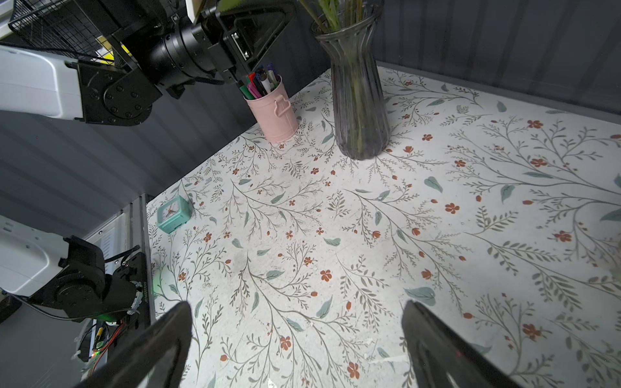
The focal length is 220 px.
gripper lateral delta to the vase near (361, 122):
96 millimeters right
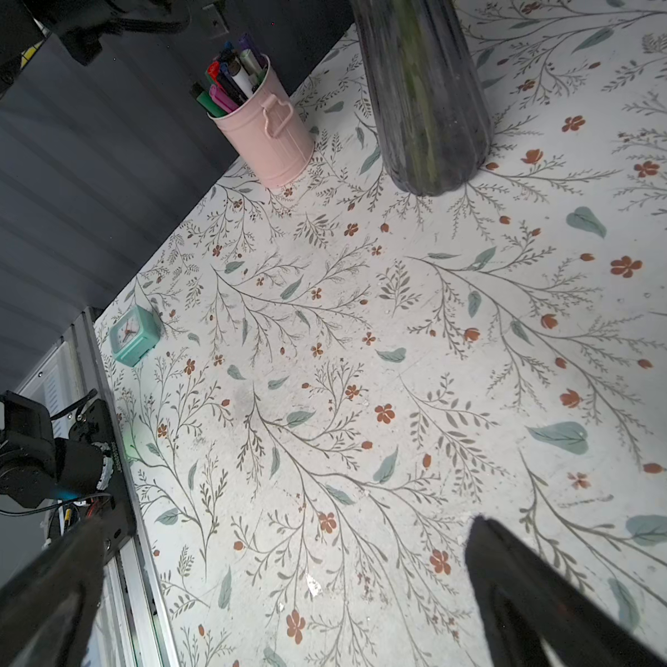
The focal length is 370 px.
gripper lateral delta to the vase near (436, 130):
121 millimeters right
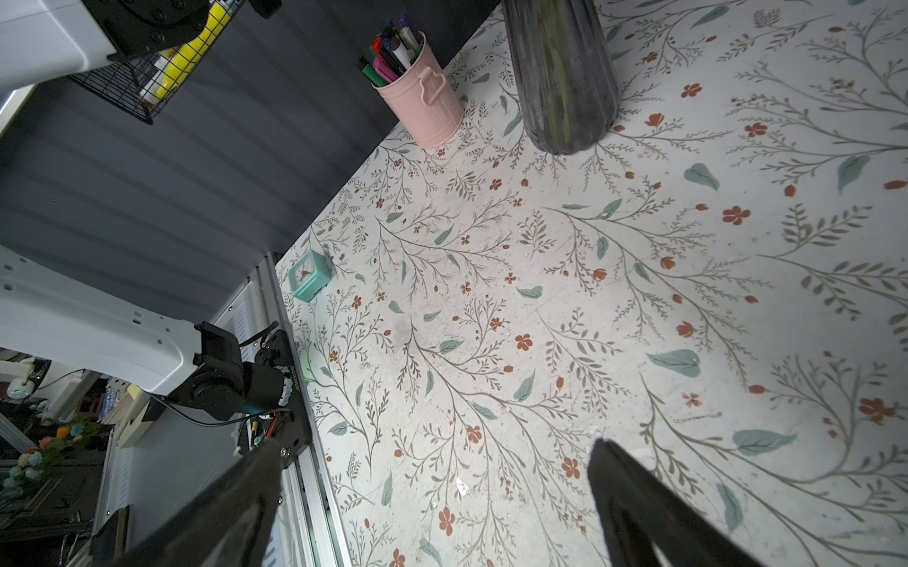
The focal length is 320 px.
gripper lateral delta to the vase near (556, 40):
100 millimeters right
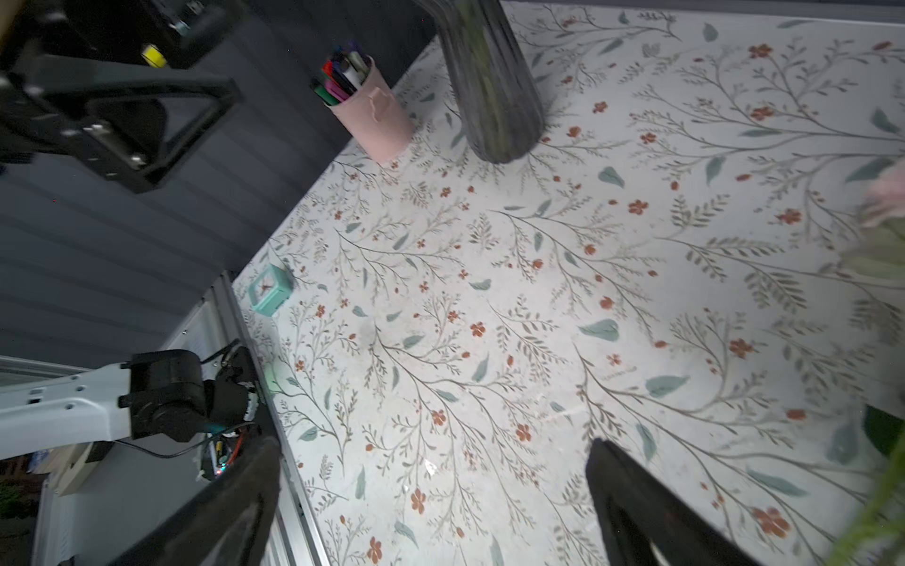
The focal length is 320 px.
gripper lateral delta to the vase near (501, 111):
68 millimeters right
